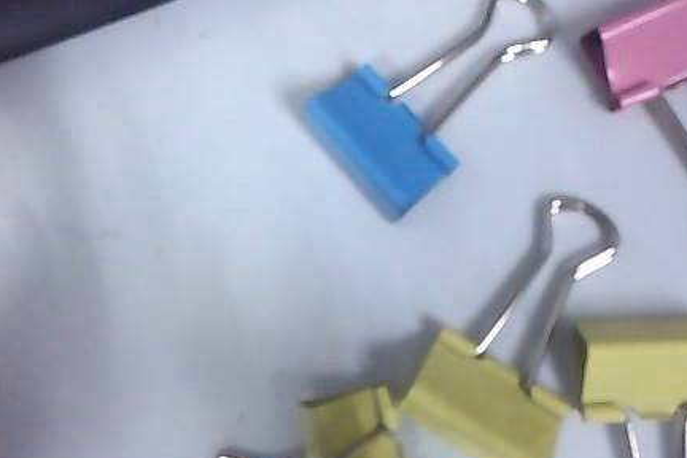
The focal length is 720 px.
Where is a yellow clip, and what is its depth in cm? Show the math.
Position in the image: (648, 368)
Edges: (661, 319), (665, 418)
Apparent size = sqrt((665 - 661)^2 + (418 - 319)^2) = 99 px
Physical size ≈ 1.6 cm
Distance = focal length * physical size / apparent size = 720 * 1.6 / 99 = 11.6 cm
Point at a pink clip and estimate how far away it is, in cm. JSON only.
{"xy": [660, 46], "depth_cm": 12.7}
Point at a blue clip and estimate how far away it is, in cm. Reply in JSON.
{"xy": [393, 155], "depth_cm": 12.7}
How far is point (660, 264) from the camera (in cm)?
12.9
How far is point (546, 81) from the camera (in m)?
0.14
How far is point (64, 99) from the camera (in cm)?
13.9
